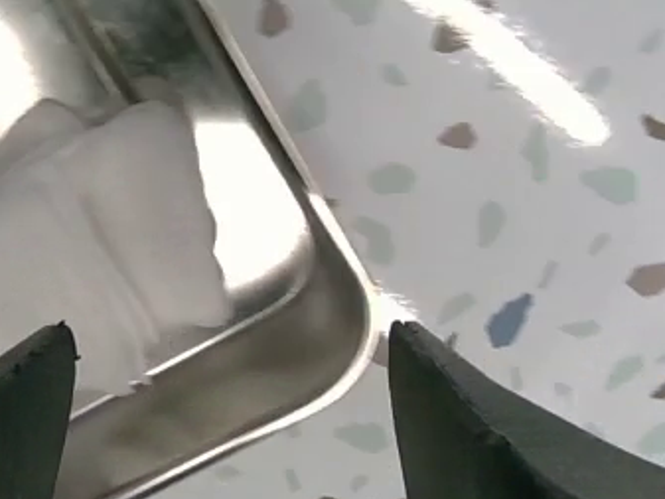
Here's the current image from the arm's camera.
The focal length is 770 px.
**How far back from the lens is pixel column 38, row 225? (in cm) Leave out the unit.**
19.6

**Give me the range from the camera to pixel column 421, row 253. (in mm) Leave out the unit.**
247

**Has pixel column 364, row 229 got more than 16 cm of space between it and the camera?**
Yes

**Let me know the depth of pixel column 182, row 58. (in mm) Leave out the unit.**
206

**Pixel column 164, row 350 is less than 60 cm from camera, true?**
Yes

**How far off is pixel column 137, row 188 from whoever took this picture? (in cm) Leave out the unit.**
20.1

